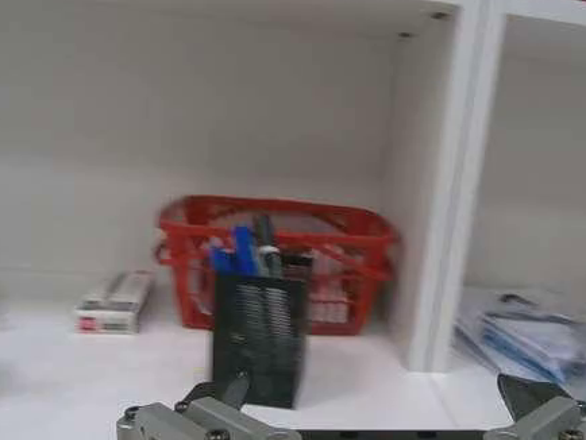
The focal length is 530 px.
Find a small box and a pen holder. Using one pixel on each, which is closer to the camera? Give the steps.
Small box: pixel (110, 307), depth ≈ 53.4 cm
Pen holder: pixel (261, 312), depth ≈ 40.5 cm
Comparison: 40.5 < 53.4
Closer to the camera: pen holder
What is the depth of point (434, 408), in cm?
45.1
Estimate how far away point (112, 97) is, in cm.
62.7
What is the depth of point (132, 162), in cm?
65.1
